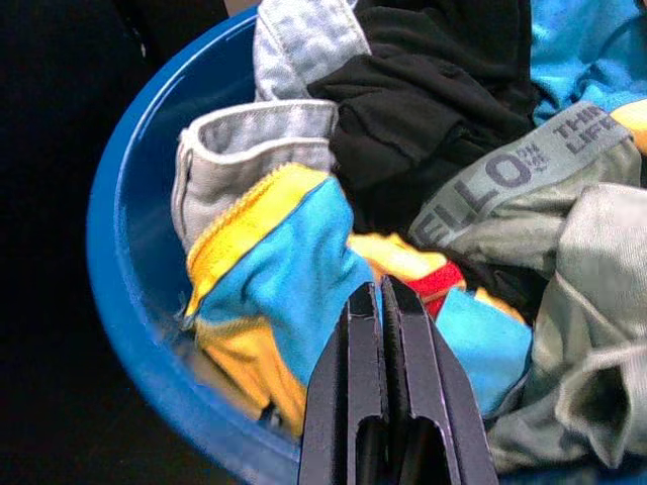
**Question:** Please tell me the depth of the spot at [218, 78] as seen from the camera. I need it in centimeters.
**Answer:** 24.2 centimeters.

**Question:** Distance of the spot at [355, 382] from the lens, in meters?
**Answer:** 0.071 meters.

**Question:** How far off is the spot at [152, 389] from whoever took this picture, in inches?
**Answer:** 4.9 inches.

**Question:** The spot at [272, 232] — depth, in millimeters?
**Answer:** 158 millimeters.

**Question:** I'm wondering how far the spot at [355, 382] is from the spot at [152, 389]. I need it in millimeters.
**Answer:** 80 millimeters.

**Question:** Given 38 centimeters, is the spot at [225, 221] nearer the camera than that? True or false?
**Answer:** True.

